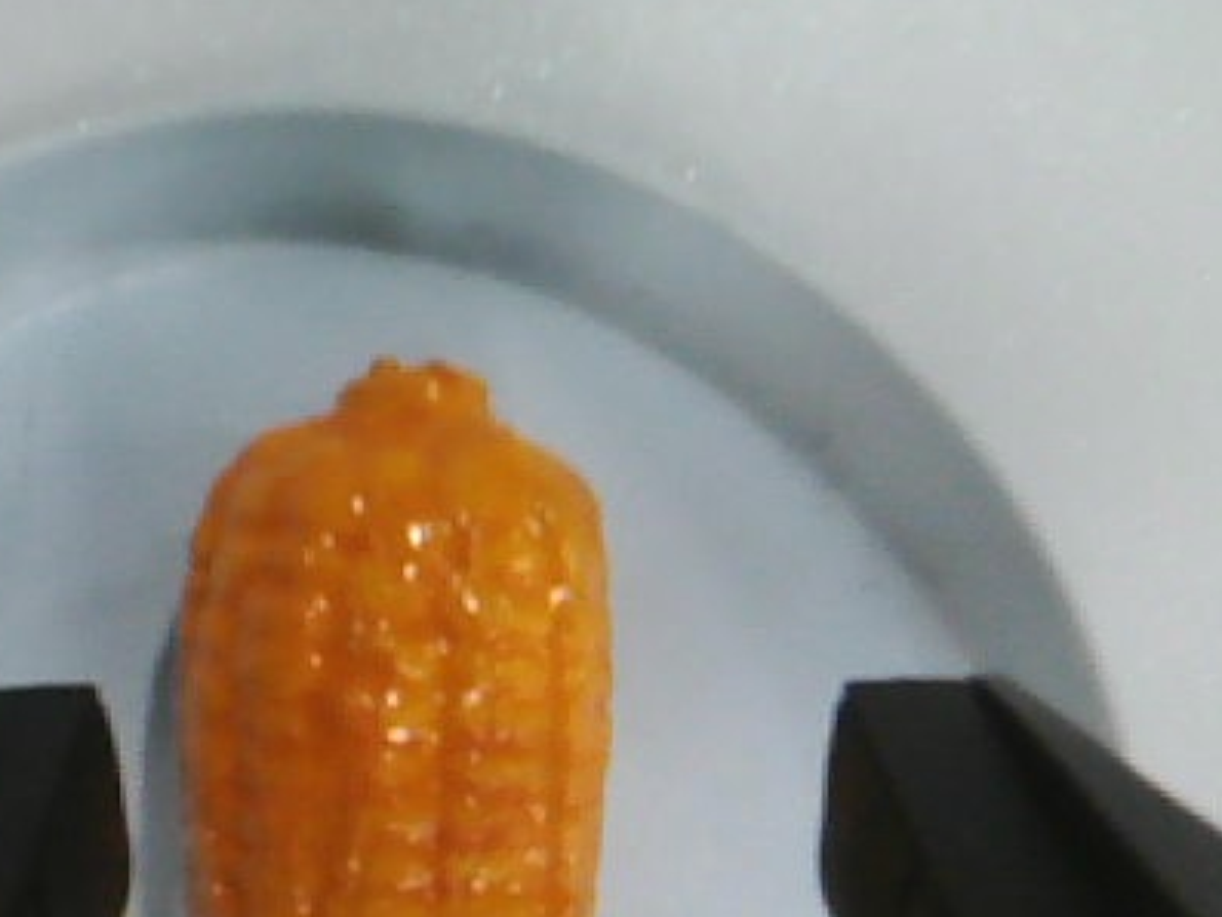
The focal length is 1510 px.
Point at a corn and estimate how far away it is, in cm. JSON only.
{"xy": [395, 629], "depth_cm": 13.6}
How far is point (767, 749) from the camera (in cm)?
18.2
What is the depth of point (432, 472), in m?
0.141
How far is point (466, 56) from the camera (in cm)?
18.4
